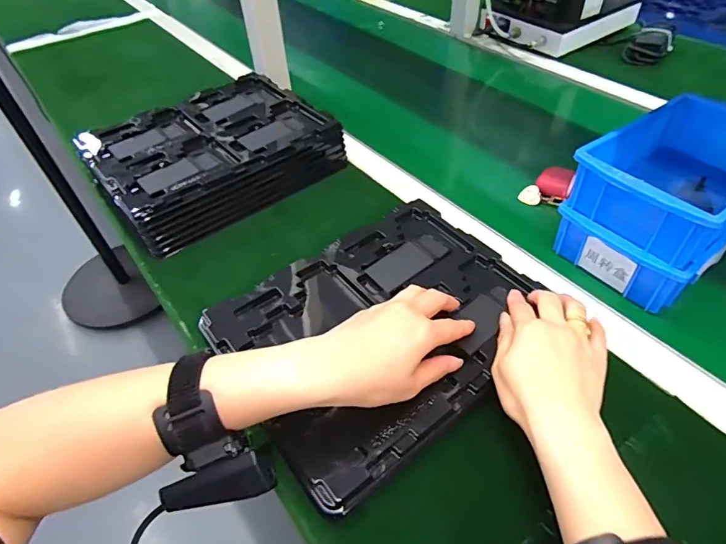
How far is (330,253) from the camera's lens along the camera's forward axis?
0.476m

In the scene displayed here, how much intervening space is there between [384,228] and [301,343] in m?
0.212

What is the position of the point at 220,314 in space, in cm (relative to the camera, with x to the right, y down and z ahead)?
(-13.1, 3.9, 42.7)

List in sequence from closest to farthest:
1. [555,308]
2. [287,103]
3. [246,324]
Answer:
[555,308]
[246,324]
[287,103]

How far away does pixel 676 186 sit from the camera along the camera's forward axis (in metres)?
0.477

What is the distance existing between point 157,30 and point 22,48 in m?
0.264

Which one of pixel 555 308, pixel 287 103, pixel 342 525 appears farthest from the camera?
pixel 287 103

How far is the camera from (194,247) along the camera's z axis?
52.9cm

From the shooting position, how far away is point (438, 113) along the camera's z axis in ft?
3.492

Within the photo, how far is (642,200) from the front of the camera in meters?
0.389

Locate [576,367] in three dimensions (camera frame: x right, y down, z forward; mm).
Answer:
(156, 69, 329)

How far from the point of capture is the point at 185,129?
1.945ft

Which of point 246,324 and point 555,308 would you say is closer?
point 555,308

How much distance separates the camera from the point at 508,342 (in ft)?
1.186

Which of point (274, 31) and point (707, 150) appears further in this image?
point (274, 31)

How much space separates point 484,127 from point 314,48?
16.25 inches

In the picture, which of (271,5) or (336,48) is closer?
(271,5)

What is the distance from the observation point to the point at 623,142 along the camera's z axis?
0.457 metres

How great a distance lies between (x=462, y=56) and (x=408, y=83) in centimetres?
15.0

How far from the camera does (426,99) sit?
1.065 meters

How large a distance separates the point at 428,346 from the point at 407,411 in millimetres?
58

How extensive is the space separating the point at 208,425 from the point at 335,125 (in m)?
0.414

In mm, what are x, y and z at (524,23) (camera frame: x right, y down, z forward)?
(311, -477, 873)
